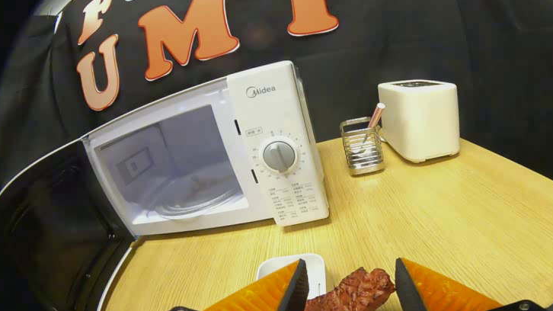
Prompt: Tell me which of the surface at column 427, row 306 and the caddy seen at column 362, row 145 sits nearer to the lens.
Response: The surface at column 427, row 306.

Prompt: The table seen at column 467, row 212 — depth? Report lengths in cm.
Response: 23.7 centimeters.

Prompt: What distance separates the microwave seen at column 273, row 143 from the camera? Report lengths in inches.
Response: 11.5 inches.

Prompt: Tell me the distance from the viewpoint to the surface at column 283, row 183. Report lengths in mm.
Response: 314 millimeters.

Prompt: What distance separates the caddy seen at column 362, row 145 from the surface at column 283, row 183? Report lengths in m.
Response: 0.224 meters.

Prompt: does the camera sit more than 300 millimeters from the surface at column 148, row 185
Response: Yes.

